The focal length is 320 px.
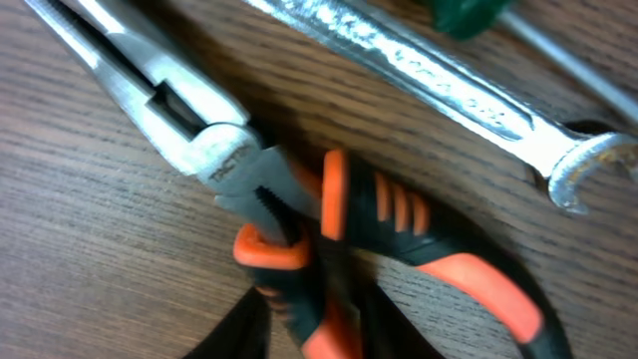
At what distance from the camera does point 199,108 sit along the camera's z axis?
0.217ft

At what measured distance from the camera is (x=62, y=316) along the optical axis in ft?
0.357

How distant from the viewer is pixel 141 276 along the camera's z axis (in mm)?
99

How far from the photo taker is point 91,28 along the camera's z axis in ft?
0.210

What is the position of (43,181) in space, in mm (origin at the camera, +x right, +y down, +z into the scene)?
(-74, 1, 87)

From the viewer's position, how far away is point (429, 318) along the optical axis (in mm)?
98

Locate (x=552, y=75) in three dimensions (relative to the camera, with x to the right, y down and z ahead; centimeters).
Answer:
(5.0, -2.2, 6.8)

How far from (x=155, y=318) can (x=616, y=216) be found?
5.38 inches

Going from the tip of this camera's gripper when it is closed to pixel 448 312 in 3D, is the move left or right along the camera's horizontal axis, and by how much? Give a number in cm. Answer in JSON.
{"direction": "right", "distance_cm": 4.0}

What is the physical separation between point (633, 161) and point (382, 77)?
0.059m

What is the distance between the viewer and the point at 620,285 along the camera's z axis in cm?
8.9

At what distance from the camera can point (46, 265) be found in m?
0.100

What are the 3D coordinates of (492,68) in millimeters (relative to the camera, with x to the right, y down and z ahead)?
(37, -23, 68)

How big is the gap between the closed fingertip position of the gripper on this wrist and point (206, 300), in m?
0.035

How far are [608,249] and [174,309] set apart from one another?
4.99 inches

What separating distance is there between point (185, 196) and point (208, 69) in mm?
35

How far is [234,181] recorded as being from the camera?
68 millimetres

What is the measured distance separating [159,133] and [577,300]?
0.119 meters

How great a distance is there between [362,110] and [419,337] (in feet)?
0.159

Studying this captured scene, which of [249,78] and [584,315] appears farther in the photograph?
[584,315]

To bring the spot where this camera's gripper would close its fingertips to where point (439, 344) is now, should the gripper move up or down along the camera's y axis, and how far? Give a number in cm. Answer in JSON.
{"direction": "down", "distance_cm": 1.8}

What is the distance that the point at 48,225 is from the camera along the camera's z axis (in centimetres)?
9.3

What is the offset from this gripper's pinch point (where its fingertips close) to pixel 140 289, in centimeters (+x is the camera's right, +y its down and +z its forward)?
(-5.5, 0.0, 0.7)

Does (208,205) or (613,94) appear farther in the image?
(208,205)
